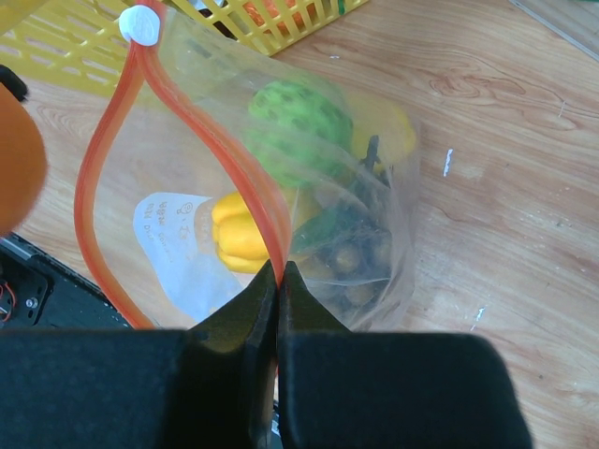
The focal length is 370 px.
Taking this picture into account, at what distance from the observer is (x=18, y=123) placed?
0.332 ft

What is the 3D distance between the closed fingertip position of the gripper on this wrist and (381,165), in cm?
20.6

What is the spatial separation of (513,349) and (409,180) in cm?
17.9

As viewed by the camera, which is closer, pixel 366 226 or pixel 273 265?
pixel 273 265

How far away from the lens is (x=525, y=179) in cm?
32.3

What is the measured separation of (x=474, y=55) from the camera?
33.5 centimetres

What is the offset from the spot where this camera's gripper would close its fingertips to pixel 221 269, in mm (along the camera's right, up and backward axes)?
(-46, -14, -106)

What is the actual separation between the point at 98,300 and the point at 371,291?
0.342 meters

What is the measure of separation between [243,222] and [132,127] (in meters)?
0.273

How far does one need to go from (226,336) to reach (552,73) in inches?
14.75

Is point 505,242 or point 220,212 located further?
point 505,242

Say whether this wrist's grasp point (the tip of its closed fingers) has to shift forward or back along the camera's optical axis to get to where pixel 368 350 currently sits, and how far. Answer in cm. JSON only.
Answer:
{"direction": "back", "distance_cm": 11.7}

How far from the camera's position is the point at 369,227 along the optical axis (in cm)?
30.7

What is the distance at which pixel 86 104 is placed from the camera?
458 mm

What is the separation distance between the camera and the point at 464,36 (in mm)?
338

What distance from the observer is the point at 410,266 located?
0.344 meters

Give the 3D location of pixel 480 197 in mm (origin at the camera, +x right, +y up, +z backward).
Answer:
(169, 22, -333)

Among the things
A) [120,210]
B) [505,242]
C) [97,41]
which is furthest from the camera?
[120,210]

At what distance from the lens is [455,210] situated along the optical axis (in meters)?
0.338

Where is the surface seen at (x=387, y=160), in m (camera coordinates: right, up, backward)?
(0.083, 0.056, -0.331)

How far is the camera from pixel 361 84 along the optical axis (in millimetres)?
364

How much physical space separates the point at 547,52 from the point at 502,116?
65 mm

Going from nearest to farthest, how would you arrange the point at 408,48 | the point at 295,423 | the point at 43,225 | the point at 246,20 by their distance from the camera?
the point at 295,423 < the point at 246,20 < the point at 408,48 < the point at 43,225

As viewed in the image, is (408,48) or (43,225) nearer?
(408,48)

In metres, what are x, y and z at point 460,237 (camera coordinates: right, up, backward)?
(0.152, -0.014, -0.337)

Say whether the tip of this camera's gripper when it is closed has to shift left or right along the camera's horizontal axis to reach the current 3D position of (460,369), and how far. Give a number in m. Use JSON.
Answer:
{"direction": "right", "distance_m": 0.021}

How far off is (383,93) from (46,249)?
462 mm
